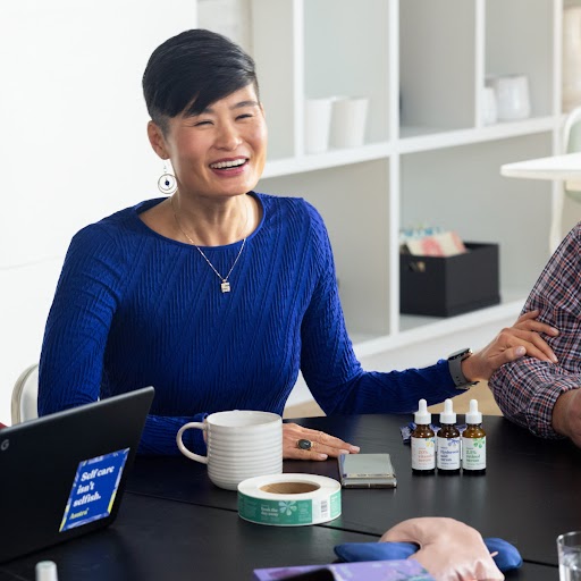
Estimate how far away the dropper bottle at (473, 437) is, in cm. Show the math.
Edge pixels: (473, 398), (473, 474)
Real span: about 9.8 cm
Span in pixels = 474 - 398 = 76 px
Focal length: about 1930 px
Depth = focal length * real span / span in pixels = 1930 * 9.8 / 76 = 248.9 cm
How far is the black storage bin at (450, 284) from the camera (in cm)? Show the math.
Edge pixels: (399, 279), (499, 279)
Real span: about 30.8 cm
Span in pixels = 499 - 399 = 100 px
Depth = focal length * real span / span in pixels = 1930 * 30.8 / 100 = 594.4 cm
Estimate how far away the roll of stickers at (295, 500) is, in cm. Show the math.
Edge pixels: (237, 500), (341, 500)
Real span: about 12.5 cm
Span in pixels = 341 - 237 = 104 px
Depth = focal length * real span / span in pixels = 1930 * 12.5 / 104 = 232.0 cm
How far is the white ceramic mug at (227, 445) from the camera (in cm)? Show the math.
Edge pixels: (176, 443), (283, 443)
Real span: about 13.5 cm
Span in pixels = 283 - 176 = 107 px
Depth = focal length * real span / span in pixels = 1930 * 13.5 / 107 = 243.5 cm
